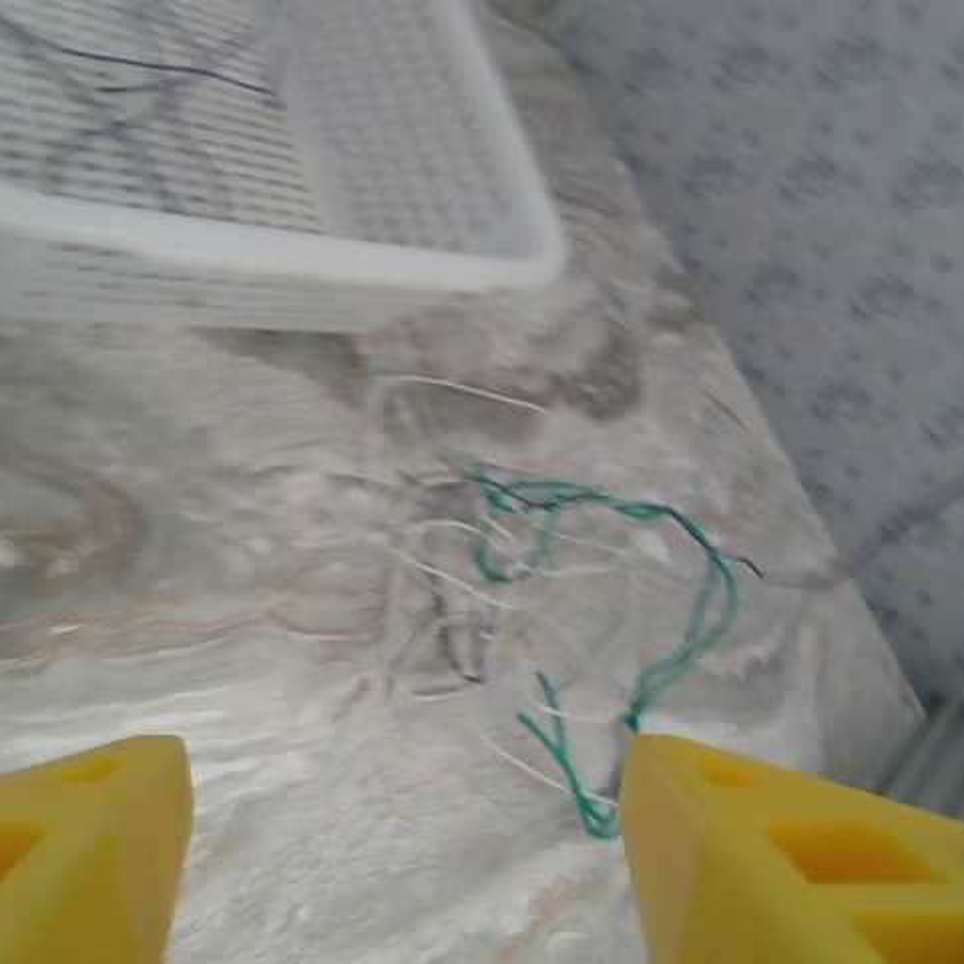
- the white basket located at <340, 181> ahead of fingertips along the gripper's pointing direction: 376 mm
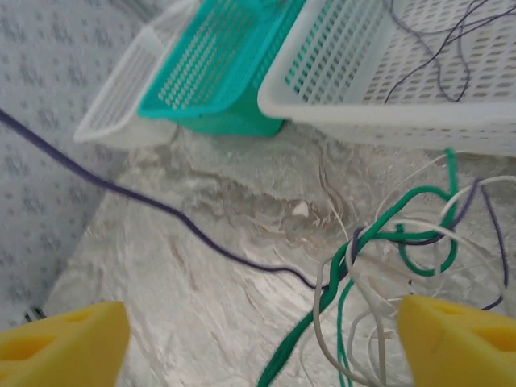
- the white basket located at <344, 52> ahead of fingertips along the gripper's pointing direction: 326 mm
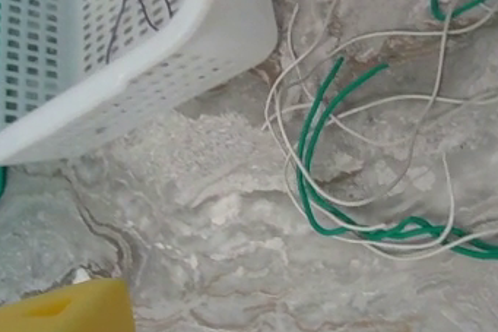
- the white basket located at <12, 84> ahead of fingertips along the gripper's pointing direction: 304 mm
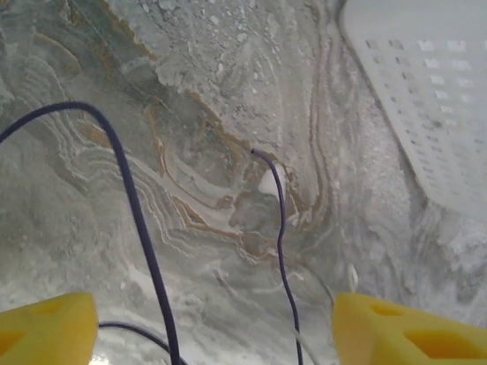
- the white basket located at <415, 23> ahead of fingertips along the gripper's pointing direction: 97 mm
